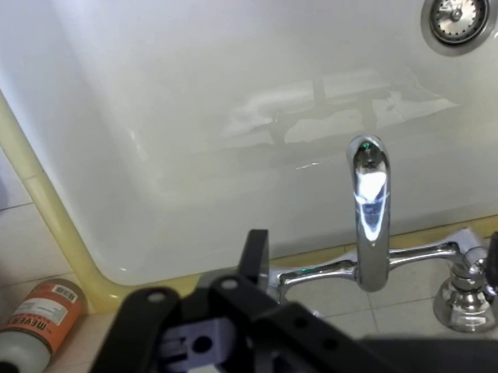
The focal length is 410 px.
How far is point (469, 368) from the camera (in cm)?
8.6
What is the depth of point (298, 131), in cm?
65.6
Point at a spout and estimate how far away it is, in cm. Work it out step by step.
Pixel: (369, 162)
Edges: (355, 214), (389, 212)
Size in pixels = √((389 − 355)² + (214 − 212)²) = 34 px
Physical size ≈ 2.7 cm
Depth = focal length × physical size / size in pixels = 410 × 2.7 / 34 = 32.6 cm
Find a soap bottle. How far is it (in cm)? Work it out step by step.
Pixel: (20, 348)
Edges: (4, 324), (48, 362)
Size in pixels = √((48 − 4)² + (362 − 324)²) = 58 px
Physical size ≈ 6.5 cm
Depth = focal length × physical size / size in pixels = 410 × 6.5 / 58 = 45.9 cm
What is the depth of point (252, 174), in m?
0.682
